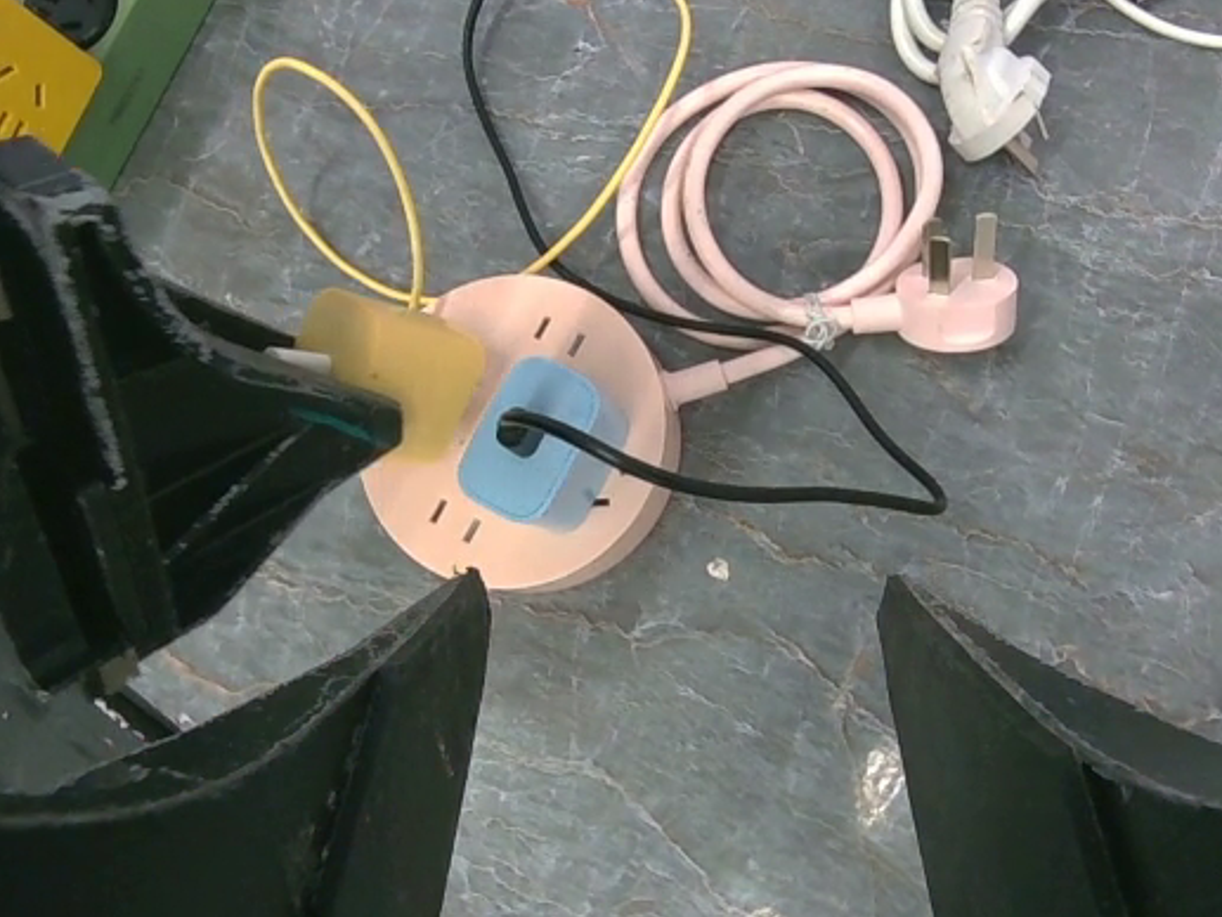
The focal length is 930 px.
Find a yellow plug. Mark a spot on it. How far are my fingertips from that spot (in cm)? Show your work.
Where the fingertips would meet: pixel (683, 599), depth ≈ 14.9 cm
Yellow plug: pixel (381, 362), depth ≈ 25.0 cm
Forward = object depth − fingertip depth = 25.0 − 14.9 = 10.1 cm
Right of the fingertips ≈ -8.3 cm
Down from the fingertips ≈ -5.0 cm
Distance = √(forward² + right² + down²) = √(10.1² + (-8.3)² + (-5.0)²) = 14.0 cm
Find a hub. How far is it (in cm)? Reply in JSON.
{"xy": [582, 540], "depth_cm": 28.2}
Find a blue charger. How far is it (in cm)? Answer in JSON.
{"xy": [547, 450], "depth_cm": 24.1}
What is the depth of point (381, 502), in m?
0.291
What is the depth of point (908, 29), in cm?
31.3
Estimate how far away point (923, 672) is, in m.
0.123
